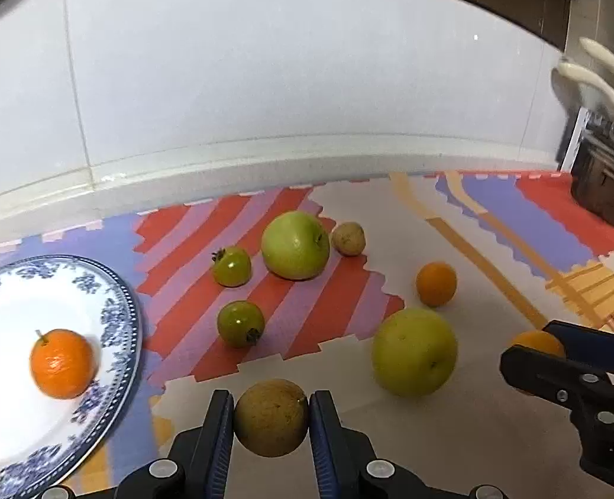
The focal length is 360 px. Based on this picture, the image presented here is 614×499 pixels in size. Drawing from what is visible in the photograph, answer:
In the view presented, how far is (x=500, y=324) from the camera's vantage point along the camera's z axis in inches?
9.87

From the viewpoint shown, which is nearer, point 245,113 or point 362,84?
point 245,113

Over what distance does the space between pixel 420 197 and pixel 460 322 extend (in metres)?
0.191

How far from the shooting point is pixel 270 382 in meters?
0.114

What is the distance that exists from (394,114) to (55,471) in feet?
1.428

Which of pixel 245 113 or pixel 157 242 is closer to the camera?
pixel 157 242

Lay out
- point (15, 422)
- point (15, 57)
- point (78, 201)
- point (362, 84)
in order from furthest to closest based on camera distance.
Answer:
point (362, 84) > point (78, 201) > point (15, 57) > point (15, 422)

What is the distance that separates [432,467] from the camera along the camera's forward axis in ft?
0.512

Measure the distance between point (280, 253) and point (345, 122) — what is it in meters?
0.197

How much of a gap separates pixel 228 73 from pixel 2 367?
11.67 inches

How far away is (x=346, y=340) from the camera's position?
22.5 centimetres

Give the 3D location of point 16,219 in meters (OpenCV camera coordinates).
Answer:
(-0.266, -0.041, 0.259)

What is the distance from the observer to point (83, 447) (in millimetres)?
132

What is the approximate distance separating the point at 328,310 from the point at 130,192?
0.208 meters

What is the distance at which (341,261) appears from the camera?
0.963ft

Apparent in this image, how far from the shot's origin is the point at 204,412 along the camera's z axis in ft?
0.567

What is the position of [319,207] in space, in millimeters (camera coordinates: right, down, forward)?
(13, -41, 359)

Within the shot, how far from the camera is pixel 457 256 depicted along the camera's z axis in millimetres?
318

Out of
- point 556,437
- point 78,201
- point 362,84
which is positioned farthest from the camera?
point 362,84

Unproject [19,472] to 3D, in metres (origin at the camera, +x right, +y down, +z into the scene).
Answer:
(-0.144, 0.106, 0.113)

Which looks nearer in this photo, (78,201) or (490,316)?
(490,316)

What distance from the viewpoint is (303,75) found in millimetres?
324

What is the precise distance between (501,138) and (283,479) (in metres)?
0.529
